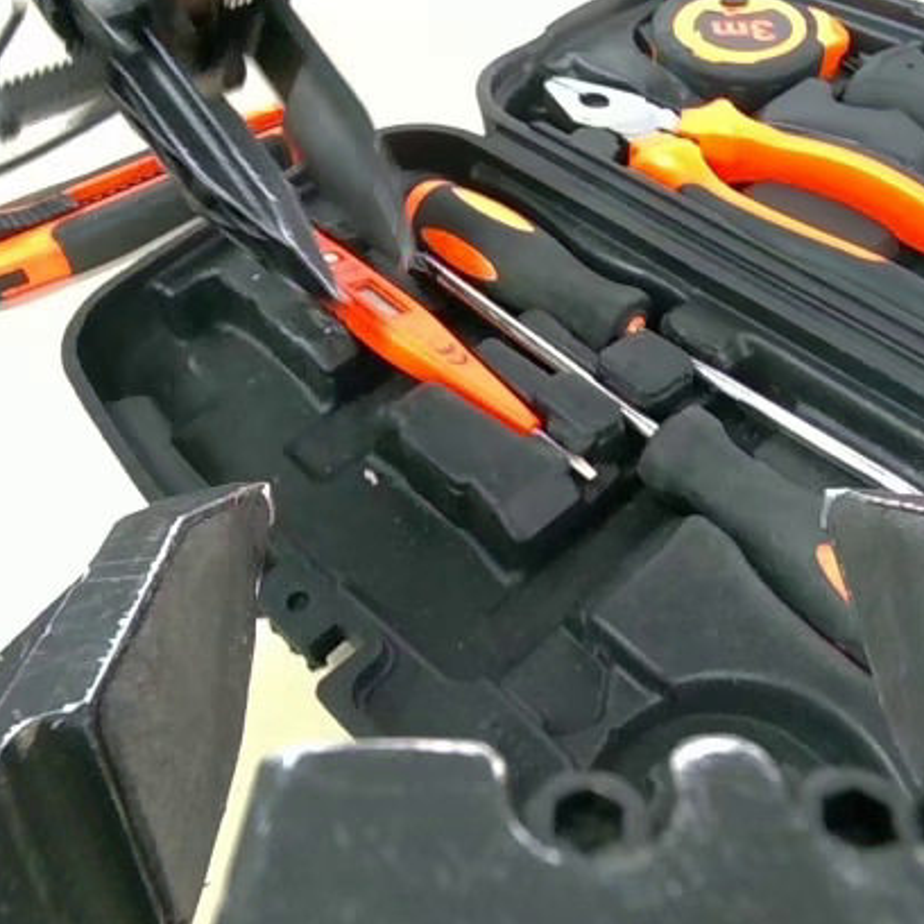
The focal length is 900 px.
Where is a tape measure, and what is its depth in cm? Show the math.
Position in the image: (739, 44)
Opposite edges: (657, 12), (830, 79)
Size in pixels = √((830 - 657)² + (79 - 12)²) = 186 px
Real size ≈ 6.2 cm
Depth = focal length × real size / size in pixels = 900 × 6.2 / 186 = 30.0 cm
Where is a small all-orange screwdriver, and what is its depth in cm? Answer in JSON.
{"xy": [388, 320], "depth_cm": 23.1}
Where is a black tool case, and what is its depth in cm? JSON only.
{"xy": [528, 610], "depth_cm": 19.4}
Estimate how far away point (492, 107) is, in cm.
27.9
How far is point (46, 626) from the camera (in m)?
0.065
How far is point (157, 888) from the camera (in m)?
0.066
